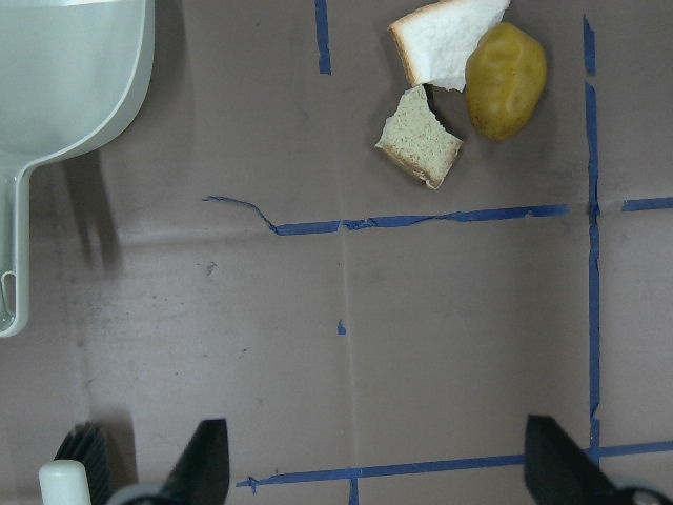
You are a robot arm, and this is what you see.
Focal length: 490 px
> Exercise: find the lateral displacement from the fingertips to the white dustpan.
24.2 centimetres left.
> In the wrist cam, what up/down offset separates the end effector's pointing axis from the white dustpan?
Just 19.8 centimetres up.
> How far is the white dustpan in front of your fingers, counting only the gripper's forward direction?
The white dustpan is 28.8 centimetres ahead.
